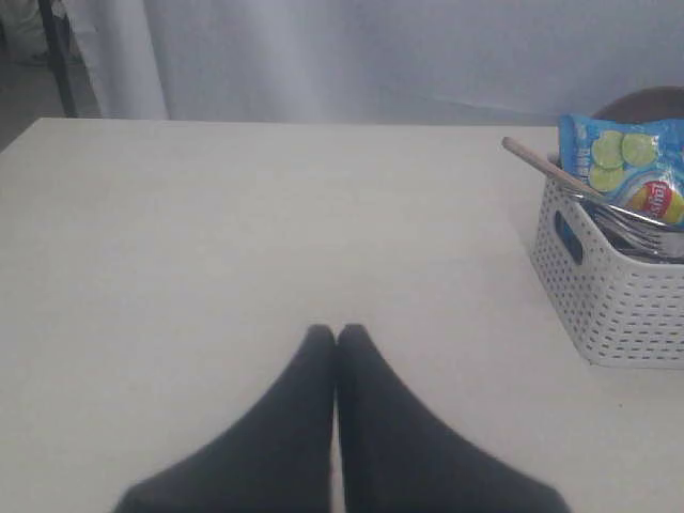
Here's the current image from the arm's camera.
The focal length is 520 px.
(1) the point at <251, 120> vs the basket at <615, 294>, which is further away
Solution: The point at <251, 120>.
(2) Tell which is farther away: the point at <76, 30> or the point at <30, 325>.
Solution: The point at <76, 30>.
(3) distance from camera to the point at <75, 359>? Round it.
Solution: 36 cm.
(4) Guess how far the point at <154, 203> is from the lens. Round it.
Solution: 52 cm.
